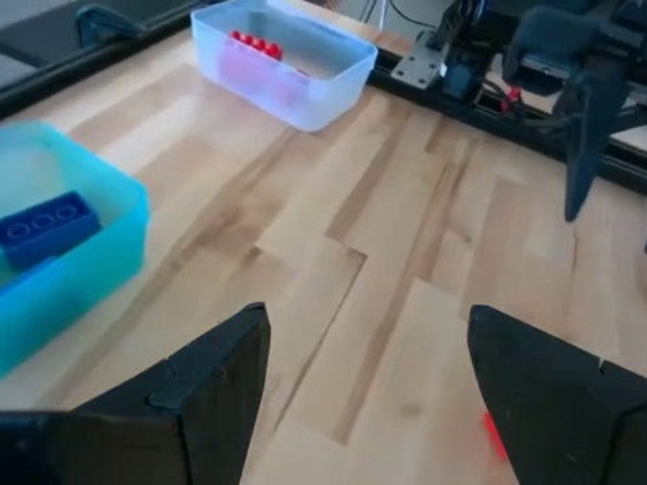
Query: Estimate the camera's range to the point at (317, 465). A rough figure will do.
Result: 0.26 m
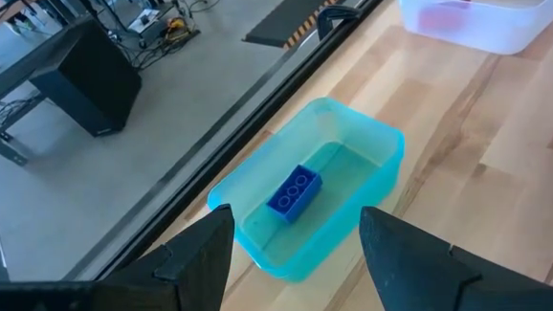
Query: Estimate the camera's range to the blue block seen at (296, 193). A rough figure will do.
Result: 0.35 m
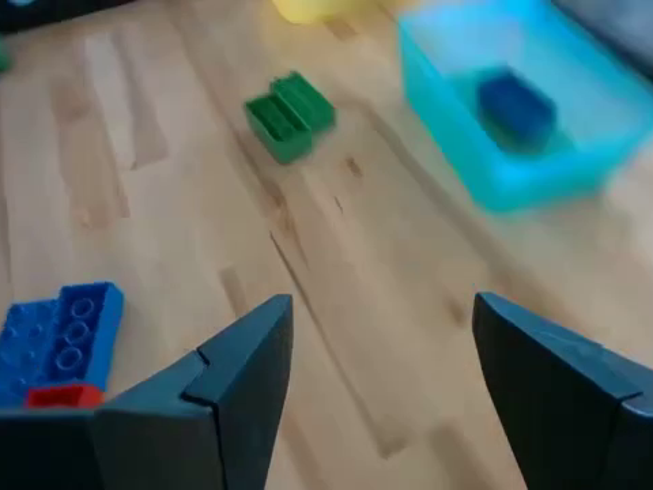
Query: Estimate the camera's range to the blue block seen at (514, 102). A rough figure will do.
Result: 0.35 m
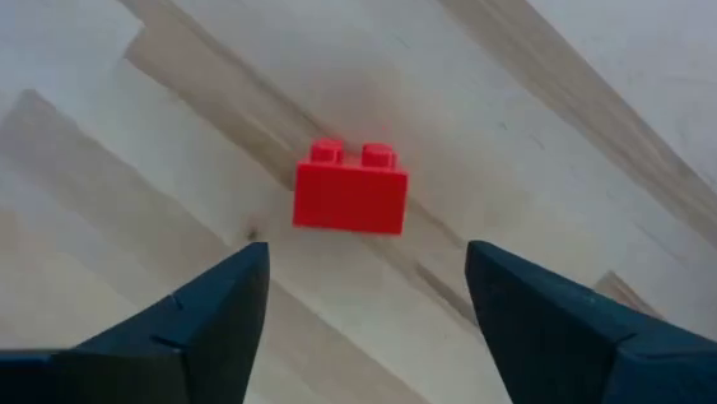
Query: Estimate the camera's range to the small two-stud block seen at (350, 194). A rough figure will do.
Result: 0.12 m
